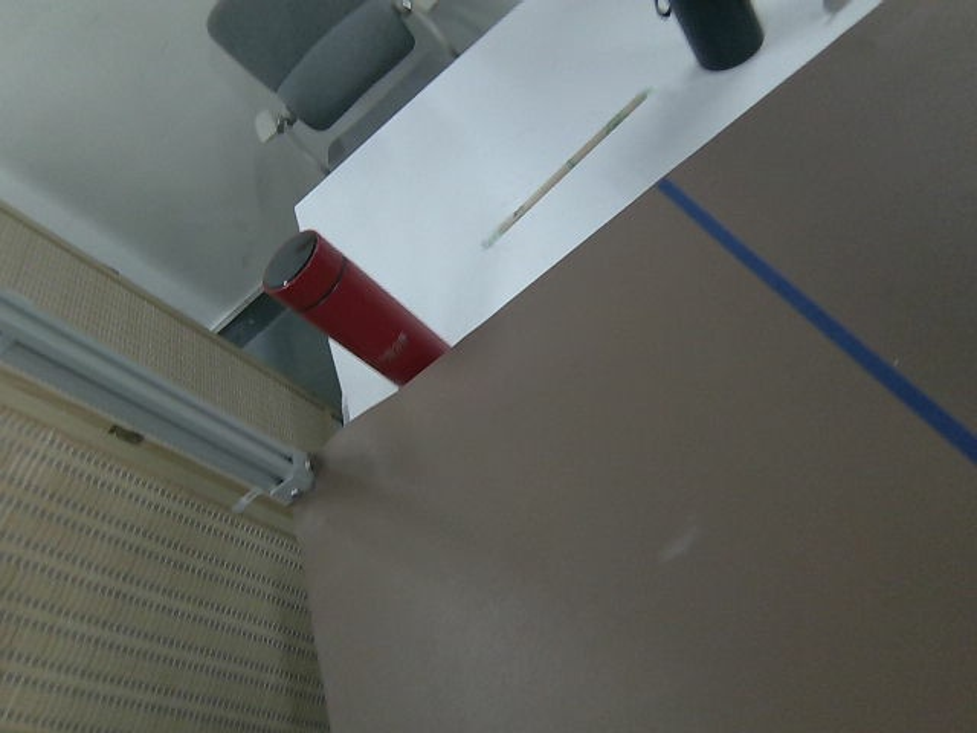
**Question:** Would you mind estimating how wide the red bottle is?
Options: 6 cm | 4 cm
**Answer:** 6 cm

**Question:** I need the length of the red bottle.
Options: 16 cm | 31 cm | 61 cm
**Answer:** 16 cm

